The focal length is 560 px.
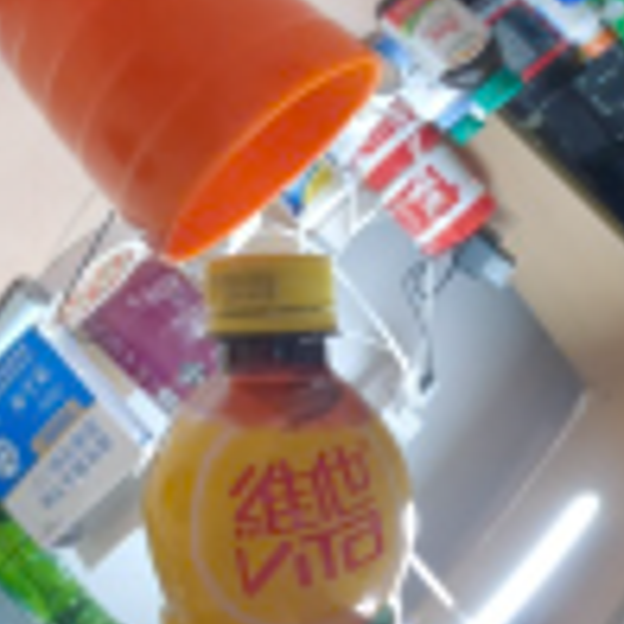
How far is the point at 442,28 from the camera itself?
0.35 meters

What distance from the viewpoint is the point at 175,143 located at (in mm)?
106

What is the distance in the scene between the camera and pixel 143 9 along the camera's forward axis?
10.4cm

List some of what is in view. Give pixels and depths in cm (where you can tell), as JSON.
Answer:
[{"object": "orange plastic cup", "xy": [181, 47], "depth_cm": 10.3}, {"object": "yellow cap", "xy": [270, 296]}]

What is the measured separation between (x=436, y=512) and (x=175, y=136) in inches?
27.79

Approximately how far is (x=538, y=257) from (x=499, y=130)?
0.531 feet

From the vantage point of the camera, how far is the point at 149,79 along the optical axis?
0.343 feet

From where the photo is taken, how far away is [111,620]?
39.0 centimetres

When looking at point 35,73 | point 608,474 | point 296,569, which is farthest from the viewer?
point 608,474

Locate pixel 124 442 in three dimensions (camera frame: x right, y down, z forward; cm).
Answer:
(-13.1, 8.8, 36.6)

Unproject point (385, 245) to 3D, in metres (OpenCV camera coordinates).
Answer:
(0.101, -0.095, 0.765)

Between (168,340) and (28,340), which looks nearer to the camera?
(28,340)

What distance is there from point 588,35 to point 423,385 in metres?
0.45

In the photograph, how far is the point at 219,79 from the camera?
10.3 cm

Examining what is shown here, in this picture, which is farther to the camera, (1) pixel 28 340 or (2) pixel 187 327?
(2) pixel 187 327

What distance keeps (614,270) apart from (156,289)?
1.527 feet

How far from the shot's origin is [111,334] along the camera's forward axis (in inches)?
17.81

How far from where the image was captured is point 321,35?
0.11 m
